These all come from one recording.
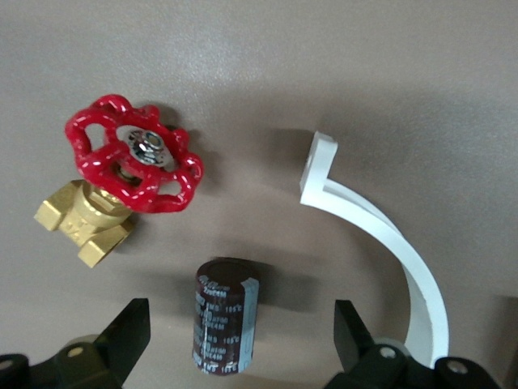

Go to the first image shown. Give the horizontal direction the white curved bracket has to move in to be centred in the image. left
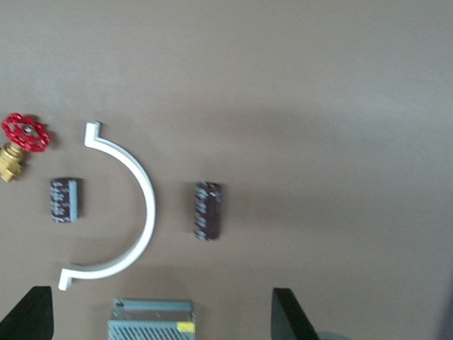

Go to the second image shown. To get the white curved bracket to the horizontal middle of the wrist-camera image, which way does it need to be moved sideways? right
